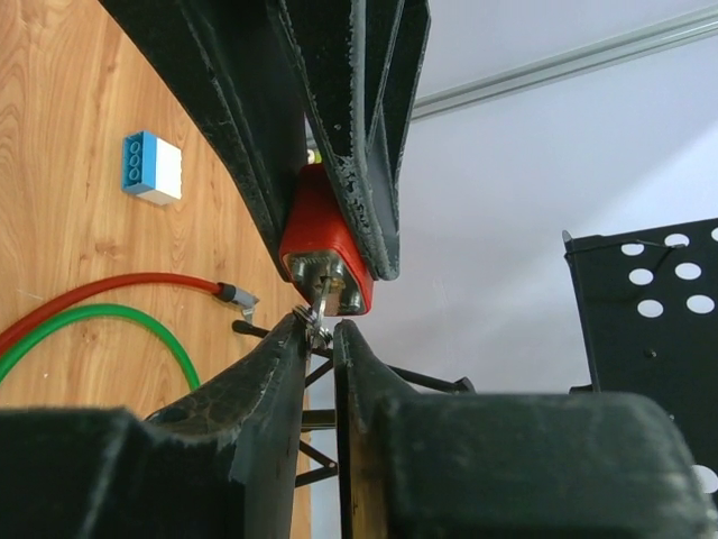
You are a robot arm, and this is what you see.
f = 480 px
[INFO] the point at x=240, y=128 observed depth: 10.5 cm
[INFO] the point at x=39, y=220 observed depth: 41.7 cm
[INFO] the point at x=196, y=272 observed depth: 60.0 cm
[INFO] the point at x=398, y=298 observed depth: 82.1 cm
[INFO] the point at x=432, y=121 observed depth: 88.6 cm
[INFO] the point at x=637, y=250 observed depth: 55.0 cm
